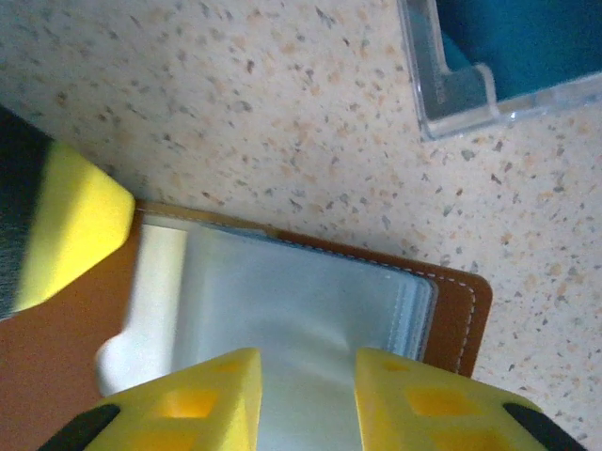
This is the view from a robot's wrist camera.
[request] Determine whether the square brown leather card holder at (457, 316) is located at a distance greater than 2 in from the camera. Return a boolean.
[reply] True
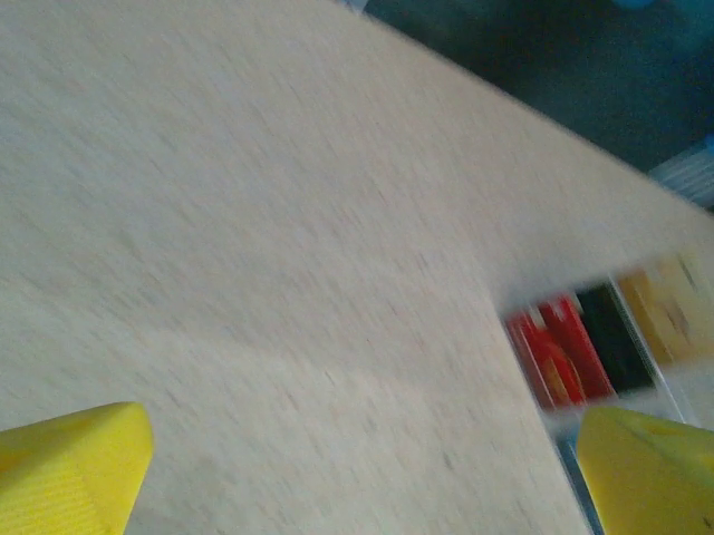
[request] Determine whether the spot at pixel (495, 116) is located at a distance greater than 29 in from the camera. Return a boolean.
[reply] False
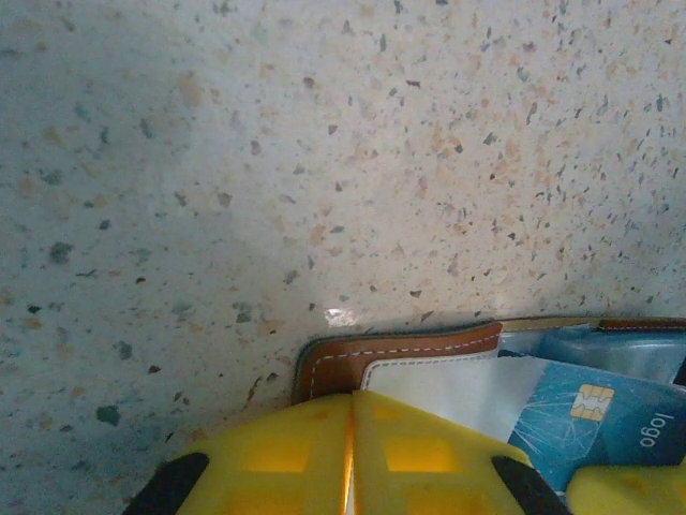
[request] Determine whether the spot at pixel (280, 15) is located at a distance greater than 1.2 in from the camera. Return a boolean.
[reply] True
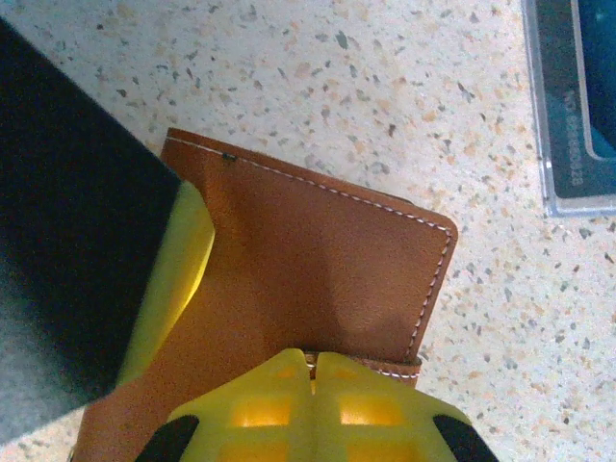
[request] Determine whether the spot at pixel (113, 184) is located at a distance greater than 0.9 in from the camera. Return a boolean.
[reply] True
